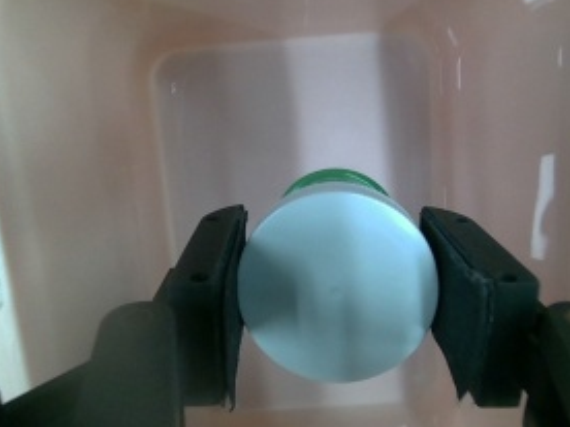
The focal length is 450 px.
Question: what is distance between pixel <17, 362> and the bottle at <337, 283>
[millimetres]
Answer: Approximately 96 millimetres.

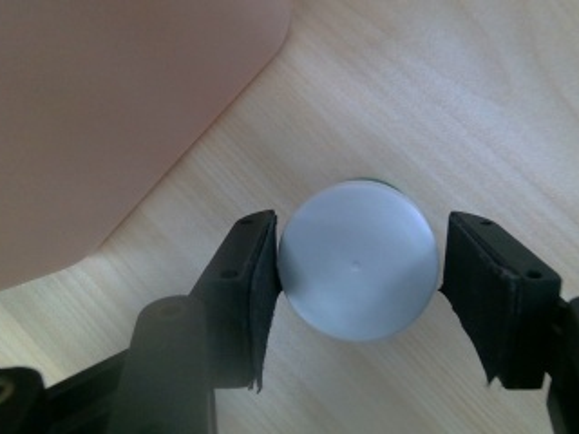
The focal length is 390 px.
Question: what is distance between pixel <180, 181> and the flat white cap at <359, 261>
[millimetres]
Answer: Approximately 105 millimetres.

